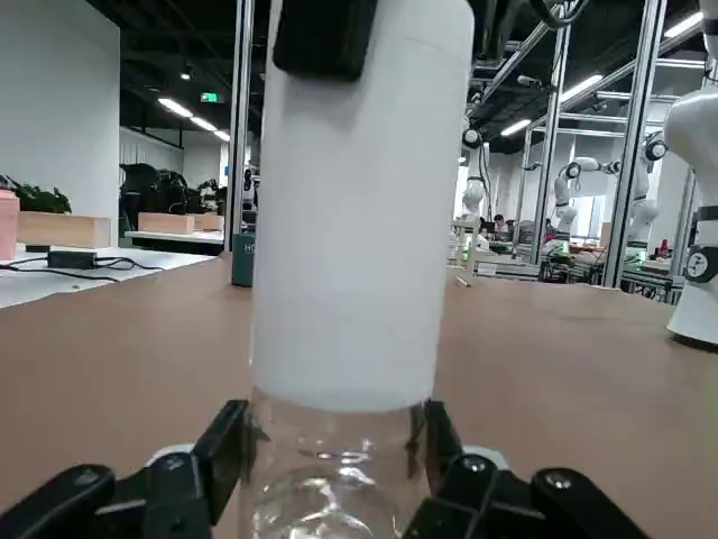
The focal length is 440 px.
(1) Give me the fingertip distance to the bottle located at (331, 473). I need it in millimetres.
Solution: That's about 28 mm.
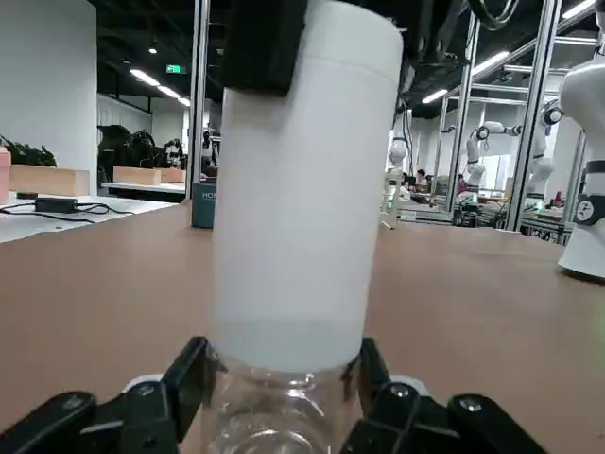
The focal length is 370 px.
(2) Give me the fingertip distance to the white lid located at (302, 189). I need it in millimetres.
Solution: That's about 77 mm.
